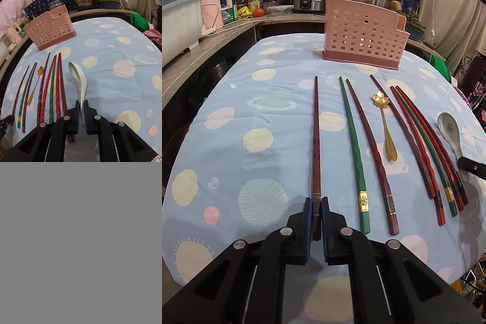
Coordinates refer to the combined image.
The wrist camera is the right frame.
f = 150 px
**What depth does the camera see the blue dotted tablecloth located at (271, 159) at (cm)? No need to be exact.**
15

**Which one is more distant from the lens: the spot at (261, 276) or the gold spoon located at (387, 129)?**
gold spoon located at (387, 129)

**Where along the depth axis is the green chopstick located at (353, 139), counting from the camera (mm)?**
167

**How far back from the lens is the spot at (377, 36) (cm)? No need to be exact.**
22

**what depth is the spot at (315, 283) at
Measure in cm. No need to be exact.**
10

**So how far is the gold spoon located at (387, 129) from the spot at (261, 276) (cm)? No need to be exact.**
20

